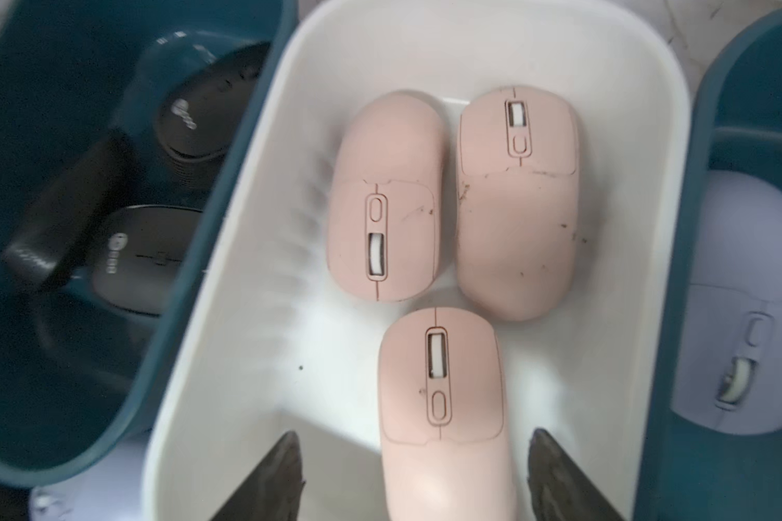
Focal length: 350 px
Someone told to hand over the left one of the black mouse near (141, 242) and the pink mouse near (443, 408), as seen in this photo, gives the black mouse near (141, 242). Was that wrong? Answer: no
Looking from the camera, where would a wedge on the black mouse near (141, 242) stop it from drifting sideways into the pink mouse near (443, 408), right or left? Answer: right
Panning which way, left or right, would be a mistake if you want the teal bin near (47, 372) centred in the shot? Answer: right
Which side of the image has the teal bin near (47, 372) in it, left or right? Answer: left
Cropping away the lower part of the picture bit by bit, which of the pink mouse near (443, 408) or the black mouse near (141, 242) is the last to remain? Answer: the black mouse
